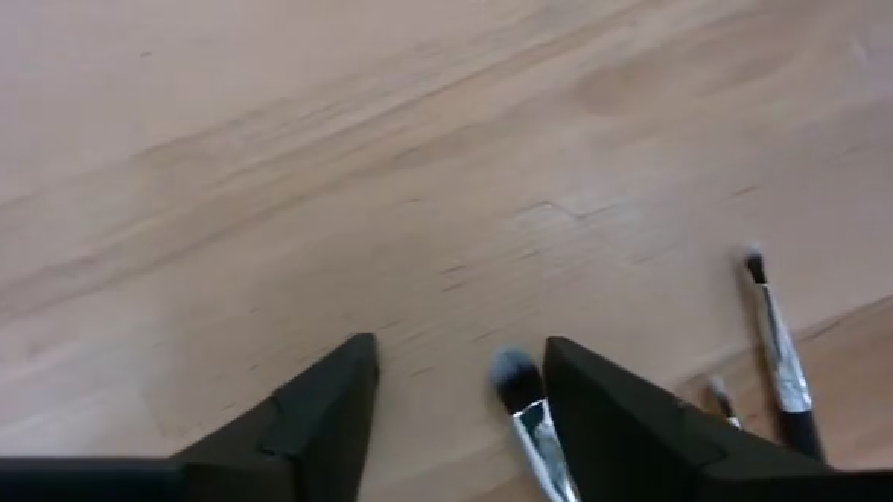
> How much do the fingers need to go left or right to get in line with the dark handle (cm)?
7.4cm right.
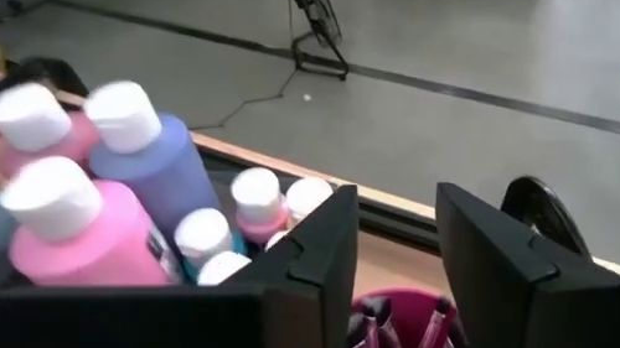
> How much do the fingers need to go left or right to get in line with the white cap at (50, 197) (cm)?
13.3cm left.
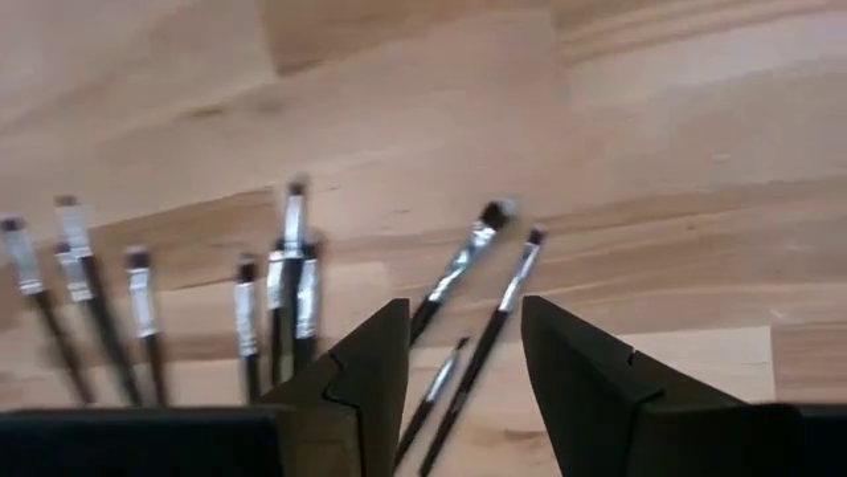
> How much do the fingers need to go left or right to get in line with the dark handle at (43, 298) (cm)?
26.5cm left.
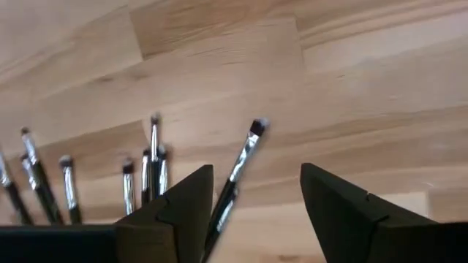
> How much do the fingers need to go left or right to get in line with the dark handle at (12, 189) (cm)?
27.4cm left.
